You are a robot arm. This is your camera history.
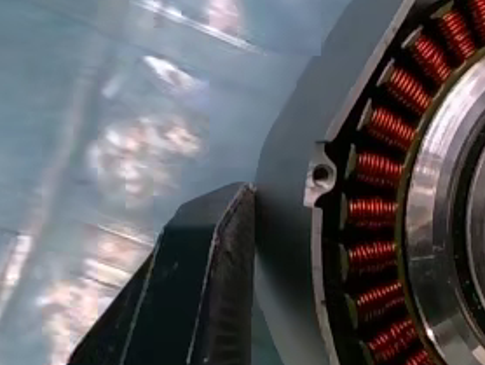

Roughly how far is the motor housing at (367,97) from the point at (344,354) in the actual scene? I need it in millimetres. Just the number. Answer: 37
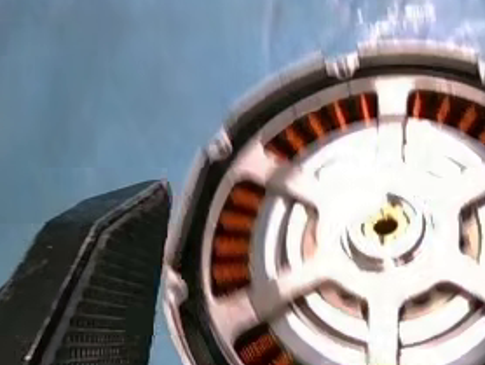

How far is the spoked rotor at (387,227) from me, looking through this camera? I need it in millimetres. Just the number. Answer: 139
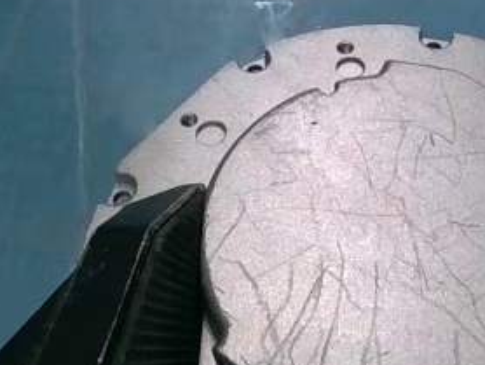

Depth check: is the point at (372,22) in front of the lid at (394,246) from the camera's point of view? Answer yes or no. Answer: no
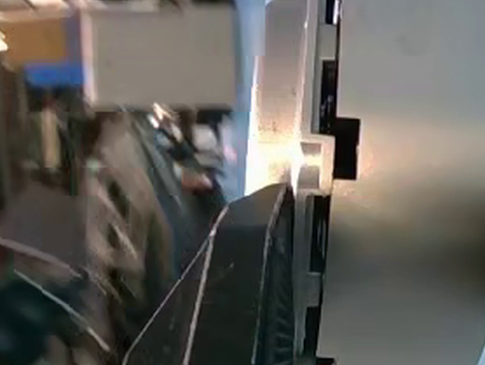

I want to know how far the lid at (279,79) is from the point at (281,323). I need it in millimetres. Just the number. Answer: 41
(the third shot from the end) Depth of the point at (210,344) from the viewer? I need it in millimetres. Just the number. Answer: 137
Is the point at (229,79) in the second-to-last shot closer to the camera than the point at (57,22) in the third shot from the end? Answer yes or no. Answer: yes
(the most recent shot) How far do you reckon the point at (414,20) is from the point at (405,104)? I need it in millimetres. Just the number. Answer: 13
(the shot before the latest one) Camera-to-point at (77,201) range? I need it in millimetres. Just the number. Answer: 151
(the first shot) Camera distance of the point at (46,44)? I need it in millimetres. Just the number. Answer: 124
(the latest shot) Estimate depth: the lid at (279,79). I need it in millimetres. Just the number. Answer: 104
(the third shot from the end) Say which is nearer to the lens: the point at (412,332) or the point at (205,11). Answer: point at (412,332)
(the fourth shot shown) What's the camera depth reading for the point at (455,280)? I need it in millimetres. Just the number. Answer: 87
